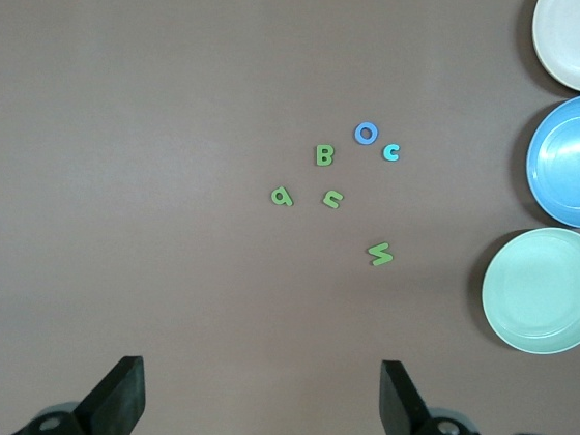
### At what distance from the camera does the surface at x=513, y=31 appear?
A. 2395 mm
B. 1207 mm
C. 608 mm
C

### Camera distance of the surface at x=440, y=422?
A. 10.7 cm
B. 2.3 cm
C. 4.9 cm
A

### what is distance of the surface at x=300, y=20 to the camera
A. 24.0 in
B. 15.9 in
A

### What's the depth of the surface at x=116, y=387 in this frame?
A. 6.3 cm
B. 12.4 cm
B

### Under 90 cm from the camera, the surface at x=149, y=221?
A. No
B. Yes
B

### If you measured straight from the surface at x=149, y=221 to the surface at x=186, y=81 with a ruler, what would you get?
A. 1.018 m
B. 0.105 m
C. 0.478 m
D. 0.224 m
D

